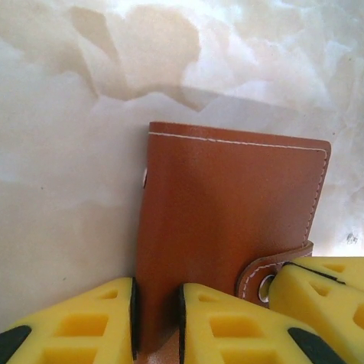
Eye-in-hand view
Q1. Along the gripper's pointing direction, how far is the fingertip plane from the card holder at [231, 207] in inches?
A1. 0.4 inches.

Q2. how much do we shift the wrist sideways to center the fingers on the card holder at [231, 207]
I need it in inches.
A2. Right 0.9 inches.

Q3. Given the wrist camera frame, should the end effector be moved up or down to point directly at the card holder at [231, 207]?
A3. Up.

